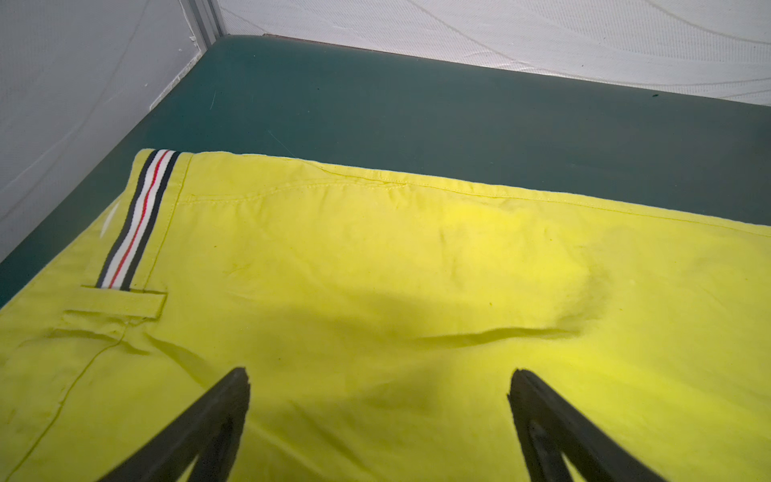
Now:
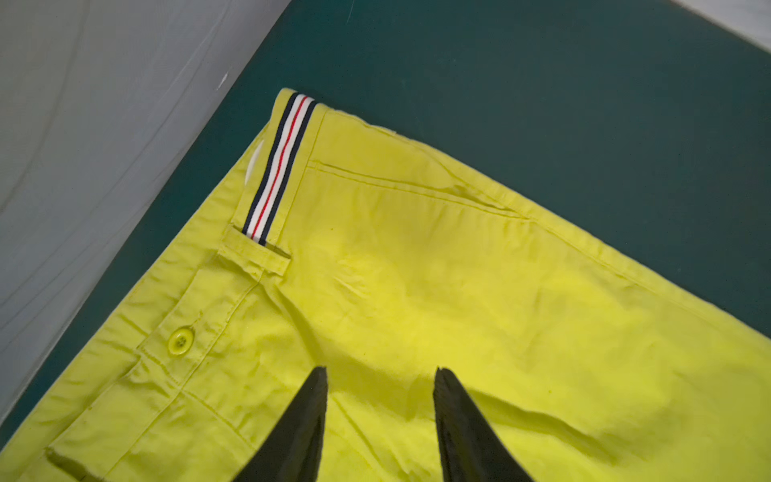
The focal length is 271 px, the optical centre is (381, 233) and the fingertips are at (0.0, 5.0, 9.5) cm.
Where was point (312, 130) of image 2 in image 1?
[180, 170]
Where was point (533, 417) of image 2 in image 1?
[488, 334]
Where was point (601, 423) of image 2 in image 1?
[551, 312]
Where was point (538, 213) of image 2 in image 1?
[412, 177]
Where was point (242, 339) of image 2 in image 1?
[89, 418]
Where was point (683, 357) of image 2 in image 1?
[574, 232]
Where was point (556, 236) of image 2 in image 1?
[433, 187]
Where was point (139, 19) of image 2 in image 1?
out of view
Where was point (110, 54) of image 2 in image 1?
out of view
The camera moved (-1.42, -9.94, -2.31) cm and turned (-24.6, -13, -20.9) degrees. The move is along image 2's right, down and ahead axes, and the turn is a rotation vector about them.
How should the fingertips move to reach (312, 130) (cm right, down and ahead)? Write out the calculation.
Same point in image 1: (180, 170)
Lens distortion: small
With the camera's turn undone = (180, 170) rotated by (24.6, 13, 20.9) degrees = (284, -27)
Parallax in y = -27 - 130 = -157 px
Pixels from centre = -27 - 233 = -260 px
Depth = (focal length * move down - pixels from centre * move ahead) / parallax = (271 * (-9.94) - (-260) * (-2.31)) / (-157) = (-2693.74 - 600.6) / (-157) = -3294.34 / (-157) = 21.0 cm
Right of the camera ~ -5.4 cm
Down from the camera ~ -7.5 cm
From the fingertips = (right, down, depth) - fingertips = (-5.4, -7.5, 21.0) - (0.0, 5.0, 9.5) = (-5.4, -12.5, 11.5) cm
Between the fingers? no
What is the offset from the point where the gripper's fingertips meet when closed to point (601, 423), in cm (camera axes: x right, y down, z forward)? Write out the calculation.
Same point in image 1: (551, 312)
Lens distortion: small
With the camera's turn undone = (551, 312) rotated by (24.6, 13, 20.9) degrees = (607, 270)
Parallax in y = 270 - 423 = -153 px
Pixels from centre = 270 - 233 = 37 px
Depth = (focal length * move down - pixels from centre * move ahead) / parallax = (271 * (-9.94) - 37 * (-2.31)) / (-153) = (-2693.74 - (-85.47)) / (-153) = -2608.27 / (-153) = 17.0 cm
Right of the camera ~ 13.9 cm
Down from the camera ~ 11.2 cm
From the fingertips = (right, down, depth) - fingertips = (13.9, 11.2, 17.0) - (0.0, 5.0, 9.5) = (13.9, 6.2, 7.5) cm
Between the fingers? no
